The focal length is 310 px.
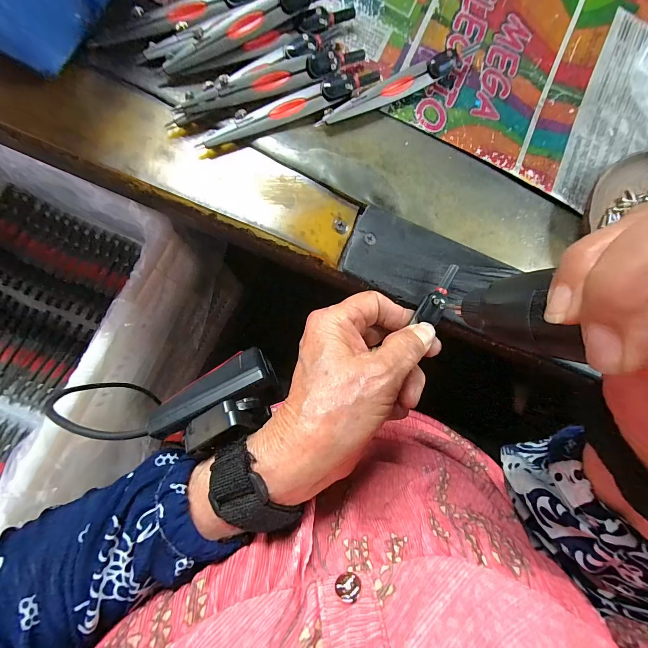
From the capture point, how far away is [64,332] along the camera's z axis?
1.466 feet

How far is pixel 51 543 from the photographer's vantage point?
15.5cm

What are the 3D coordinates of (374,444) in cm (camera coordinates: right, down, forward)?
(4.1, 9.7, 25.1)

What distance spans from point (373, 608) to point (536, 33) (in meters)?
0.39

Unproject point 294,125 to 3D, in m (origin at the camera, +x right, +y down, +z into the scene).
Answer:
(-0.020, -0.132, 0.206)

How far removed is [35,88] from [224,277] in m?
0.25

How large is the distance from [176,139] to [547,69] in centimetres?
27.7

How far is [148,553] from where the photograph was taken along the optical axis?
14.0cm

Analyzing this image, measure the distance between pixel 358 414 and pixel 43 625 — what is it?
17.6 centimetres

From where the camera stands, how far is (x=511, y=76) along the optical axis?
0.761ft

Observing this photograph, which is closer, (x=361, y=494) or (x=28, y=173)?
(x=361, y=494)

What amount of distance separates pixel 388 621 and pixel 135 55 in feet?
1.10

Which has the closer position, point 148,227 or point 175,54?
point 175,54

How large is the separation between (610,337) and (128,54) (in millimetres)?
286

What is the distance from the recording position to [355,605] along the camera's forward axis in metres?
0.14

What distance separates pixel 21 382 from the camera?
435 millimetres

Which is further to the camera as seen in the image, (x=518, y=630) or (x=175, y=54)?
(x=175, y=54)

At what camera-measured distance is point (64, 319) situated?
45.2 cm

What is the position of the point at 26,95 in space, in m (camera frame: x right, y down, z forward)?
(-0.184, -0.141, 0.192)

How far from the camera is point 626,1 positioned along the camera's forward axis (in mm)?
247

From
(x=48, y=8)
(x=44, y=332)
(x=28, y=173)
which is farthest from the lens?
(x=44, y=332)

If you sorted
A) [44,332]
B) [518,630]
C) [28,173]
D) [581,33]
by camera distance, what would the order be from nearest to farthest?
[518,630]
[581,33]
[28,173]
[44,332]

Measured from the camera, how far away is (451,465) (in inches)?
9.18
